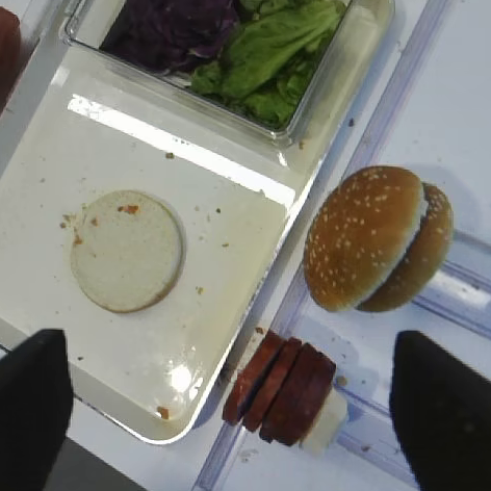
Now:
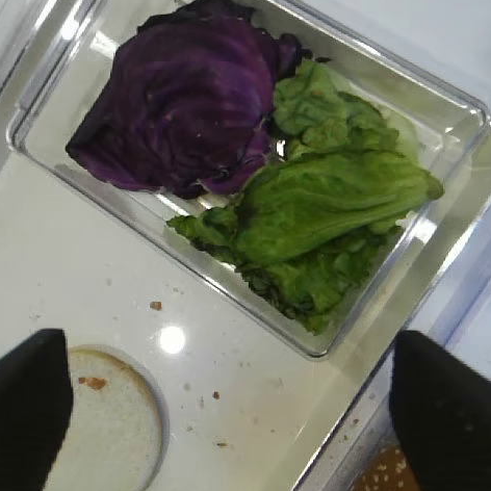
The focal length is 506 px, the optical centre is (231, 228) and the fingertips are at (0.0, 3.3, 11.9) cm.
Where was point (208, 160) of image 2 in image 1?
[197, 30]
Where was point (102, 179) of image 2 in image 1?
[128, 64]
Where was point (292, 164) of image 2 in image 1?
[253, 23]
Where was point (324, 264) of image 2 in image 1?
[281, 89]
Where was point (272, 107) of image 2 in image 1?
out of view
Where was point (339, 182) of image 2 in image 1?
[283, 24]
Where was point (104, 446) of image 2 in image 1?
[140, 252]
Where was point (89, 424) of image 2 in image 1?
[128, 239]
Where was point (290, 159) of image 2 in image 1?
[251, 22]
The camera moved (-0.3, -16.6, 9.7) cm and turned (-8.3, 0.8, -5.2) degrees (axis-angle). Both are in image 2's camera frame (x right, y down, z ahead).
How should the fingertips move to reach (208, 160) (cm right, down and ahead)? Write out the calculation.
Match in image 1: (197, 30)
Lens distortion: small
Corrected for the turn = (197, 30) rotated by (8.3, -0.8, 5.2) degrees = (210, -63)
Shift in y = -63 - 160 = -223 px
Pixels from centre = -63 - 228 = -291 px
Depth = (focal length · move down - pixels from centre · move ahead) / shift = (506 · (-16.6) - (-291) · 9.7) / (-223) = (-8399.6 - (-2822.7)) / (-223) = -5576.9 / (-223) = 25.0 cm
Right of the camera = (x - centre x) · depth / focal length = (208 - 231) · 25.0 / 506 = -1.1 cm
Down from the camera = (y - centre y) · depth / focal length = (160 - 228) · 25.0 / 506 = -3.4 cm
Offset = (right, down, depth) - fingertips = (-1.1, -3.4, 25.0) - (0.0, 3.3, 11.9) = (-1.1, -6.7, 13.1) cm
Is that point where the fingertips would close? no
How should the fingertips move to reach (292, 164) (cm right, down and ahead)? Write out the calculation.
Match in image 1: (253, 23)
Lens distortion: small
Corrected for the turn = (253, 23) rotated by (8.3, -0.8, 5.2) degrees = (271, -65)
Shift in y = -65 - 164 = -229 px
Pixels from centre = -65 - 228 = -293 px
Depth = (focal length · move down - pixels from centre · move ahead) / shift = (506 · (-16.6) - (-293) · 9.7) / (-229) = (-8399.6 - (-2842.1)) / (-229) = -5557.5 / (-229) = 24.3 cm
Right of the camera = (x - centre x) · depth / focal length = (292 - 231) · 24.3 / 506 = 2.9 cm
Down from the camera = (y - centre y) · depth / focal length = (164 - 228) · 24.3 / 506 = -3.1 cm
Offset = (right, down, depth) - fingertips = (2.9, -3.1, 24.3) - (0.0, 3.3, 11.9) = (2.9, -6.4, 12.4) cm
Is that point where the fingertips would close? no
